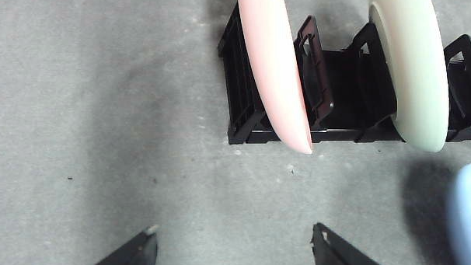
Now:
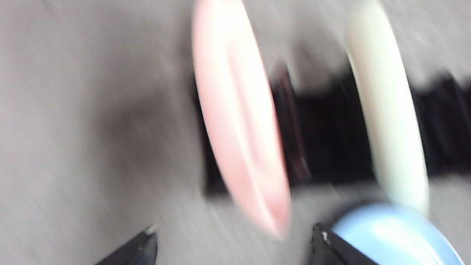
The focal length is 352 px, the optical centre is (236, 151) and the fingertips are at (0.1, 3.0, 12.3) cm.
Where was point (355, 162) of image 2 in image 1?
[378, 117]
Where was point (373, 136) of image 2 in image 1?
[399, 86]
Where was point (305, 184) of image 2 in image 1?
[328, 139]
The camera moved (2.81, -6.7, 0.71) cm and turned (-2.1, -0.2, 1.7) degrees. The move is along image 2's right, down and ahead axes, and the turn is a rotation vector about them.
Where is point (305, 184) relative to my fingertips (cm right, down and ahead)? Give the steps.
In image 1: (328, 139)
Lens distortion: small
With the camera's turn undone = (328, 139) rotated by (2.1, 0.2, -1.7) degrees = (329, 123)
Shift in y = 123 - 184 = -61 px
Pixels from centre = 123 - 151 = -28 px
Depth = (focal length × move down - pixels from centre × move ahead) / shift = (352 × (-6.7) - (-28) × 0.71) / (-61) = (-2358.4 - (-19.88)) / (-61) = -2338.52 / (-61) = 38.3 cm
Right of the camera = (x - centre x) × depth / focal length = (305 - 236) × 38.3 / 352 = 7.5 cm
Down from the camera = (y - centre y) × depth / focal length = (184 - 151) × 38.3 / 352 = 3.6 cm
Offset = (right, down, depth) - fingertips = (7.5, 3.6, 38.3) - (0.1, 3.0, 12.3) = (7.4, 0.6, 26.0) cm
Would the fingertips close on that exact spot? no
